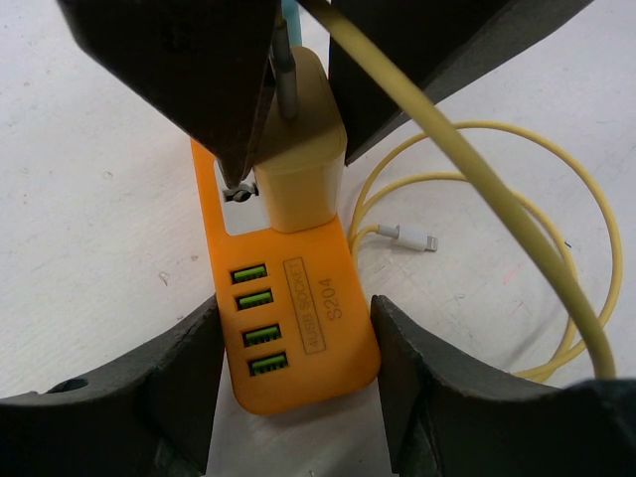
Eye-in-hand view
<question>How far apart are the jaw tips and the orange USB socket near (x=343, y=348) in cm?</question>
<answer>The orange USB socket near (x=343, y=348) is 3.1cm away.</answer>
